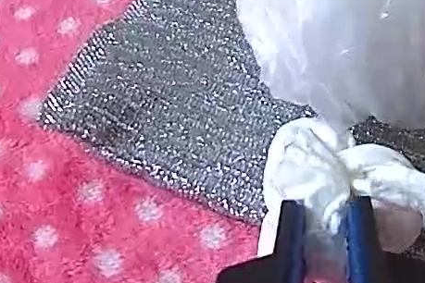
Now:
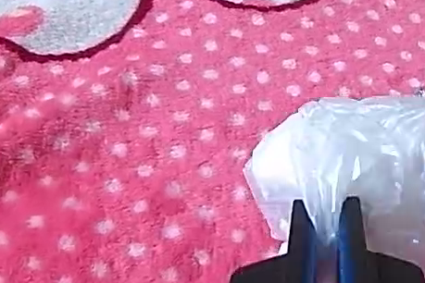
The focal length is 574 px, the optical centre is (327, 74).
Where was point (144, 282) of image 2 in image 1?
out of view
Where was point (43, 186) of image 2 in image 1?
out of view
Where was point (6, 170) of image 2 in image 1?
out of view
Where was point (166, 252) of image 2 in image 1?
out of view
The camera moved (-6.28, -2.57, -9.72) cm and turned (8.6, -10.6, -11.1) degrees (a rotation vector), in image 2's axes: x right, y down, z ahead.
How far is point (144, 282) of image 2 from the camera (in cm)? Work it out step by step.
Match in image 1: out of view, so can't triangulate
Depth ≈ 20.5 cm
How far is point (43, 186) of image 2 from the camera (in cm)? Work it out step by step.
Match in image 1: out of view, so can't triangulate
Depth ≈ 22.4 cm
